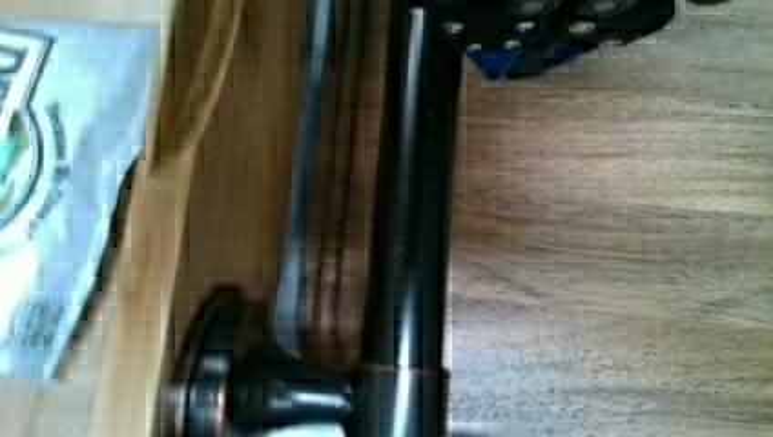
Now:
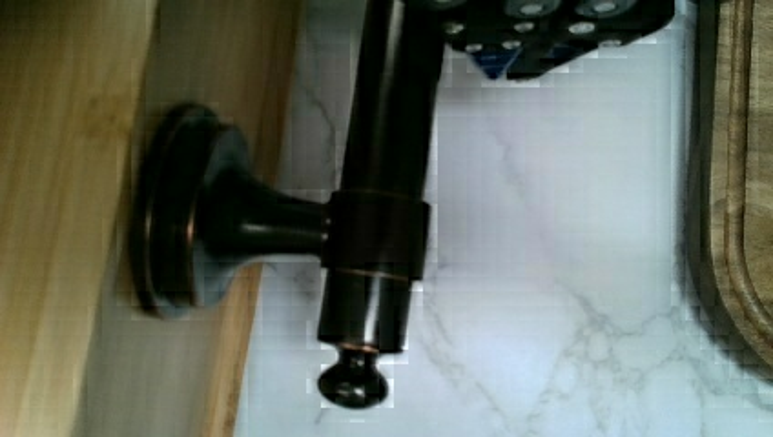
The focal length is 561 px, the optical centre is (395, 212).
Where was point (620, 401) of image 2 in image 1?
out of view
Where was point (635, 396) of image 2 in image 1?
out of view
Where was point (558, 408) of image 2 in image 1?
out of view
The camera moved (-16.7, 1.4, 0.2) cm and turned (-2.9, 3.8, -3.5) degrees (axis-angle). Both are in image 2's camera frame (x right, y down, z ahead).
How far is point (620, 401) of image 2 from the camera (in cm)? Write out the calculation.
In image 1: out of view, so can't triangulate
Estimated depth ≈ 21.5 cm
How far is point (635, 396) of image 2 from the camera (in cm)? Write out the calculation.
In image 1: out of view, so can't triangulate
Estimated depth ≈ 21.5 cm
